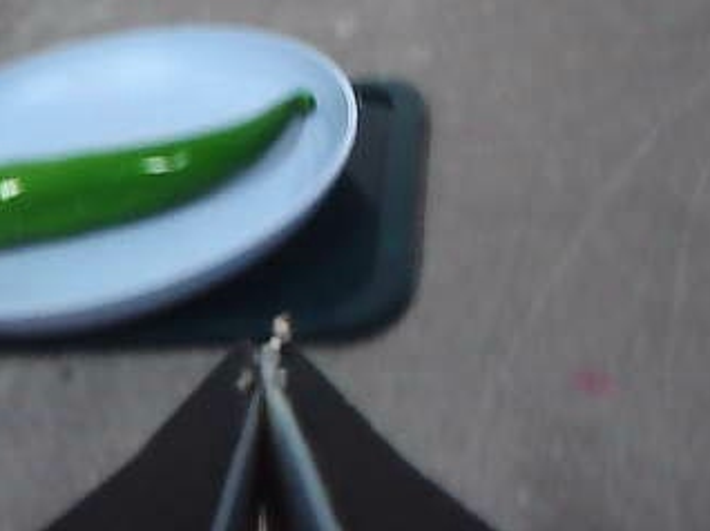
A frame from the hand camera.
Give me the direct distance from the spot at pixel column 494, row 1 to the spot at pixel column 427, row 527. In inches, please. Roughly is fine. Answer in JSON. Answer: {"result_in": 18}
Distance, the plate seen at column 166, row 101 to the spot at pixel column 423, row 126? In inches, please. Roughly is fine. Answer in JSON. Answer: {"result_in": 4}
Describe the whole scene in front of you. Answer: I see a grey, slightly scuffed surface with a small reddish mark on it. On the left, a pale oval-looking plate carries a long green item that looks like a chili pepper, and a dark, round-cornered object sits beneath the plate. The dark fingers of my gripper reach in from the bottom of the view.
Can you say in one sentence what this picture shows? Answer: A shiny green pepper-like object lies on a pale plate that rests partly over a dark tray-like item on a grey surface, with my gripper in front.
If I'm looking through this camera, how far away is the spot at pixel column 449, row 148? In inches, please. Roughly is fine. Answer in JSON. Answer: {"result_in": 16}
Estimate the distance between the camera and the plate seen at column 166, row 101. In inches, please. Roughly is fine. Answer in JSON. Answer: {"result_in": 17}
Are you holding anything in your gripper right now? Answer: No, I don't appear to be holding anything.
